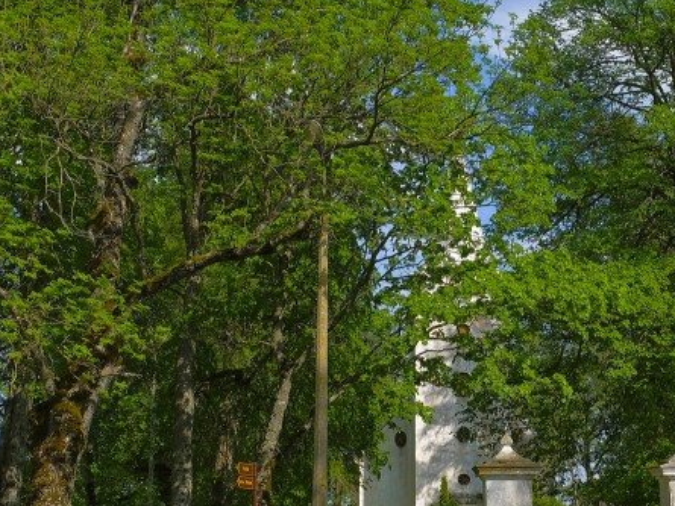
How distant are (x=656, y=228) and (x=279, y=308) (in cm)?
902

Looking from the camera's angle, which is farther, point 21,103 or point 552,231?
point 552,231

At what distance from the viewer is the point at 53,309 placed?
738 inches

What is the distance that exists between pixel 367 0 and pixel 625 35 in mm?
8021

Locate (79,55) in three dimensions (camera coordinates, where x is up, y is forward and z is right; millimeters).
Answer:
(3190, 18380, -4132)

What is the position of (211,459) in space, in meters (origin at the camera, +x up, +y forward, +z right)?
(-5.97, 32.83, -3.60)

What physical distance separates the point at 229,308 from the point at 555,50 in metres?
9.89

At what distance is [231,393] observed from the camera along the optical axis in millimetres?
30123

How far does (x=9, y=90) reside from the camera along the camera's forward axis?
18371 millimetres

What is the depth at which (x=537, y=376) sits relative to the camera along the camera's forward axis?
71.9 feet

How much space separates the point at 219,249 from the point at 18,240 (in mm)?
3371

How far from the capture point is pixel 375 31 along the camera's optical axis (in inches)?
731

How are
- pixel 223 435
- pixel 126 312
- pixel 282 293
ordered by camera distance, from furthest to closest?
pixel 223 435 → pixel 282 293 → pixel 126 312

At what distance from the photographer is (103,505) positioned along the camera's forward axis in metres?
38.0

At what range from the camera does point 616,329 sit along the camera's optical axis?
904 inches

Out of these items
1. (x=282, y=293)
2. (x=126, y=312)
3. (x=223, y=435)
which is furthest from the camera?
(x=223, y=435)

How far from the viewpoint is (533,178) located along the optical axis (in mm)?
21765

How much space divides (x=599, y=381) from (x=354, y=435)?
26.8 feet

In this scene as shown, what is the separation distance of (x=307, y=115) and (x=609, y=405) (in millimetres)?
10528

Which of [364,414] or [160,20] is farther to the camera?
[364,414]

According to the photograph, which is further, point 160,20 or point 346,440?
point 346,440

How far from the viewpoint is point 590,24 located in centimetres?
2549

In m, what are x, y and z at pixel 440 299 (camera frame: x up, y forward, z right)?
(-0.86, 20.93, 1.94)
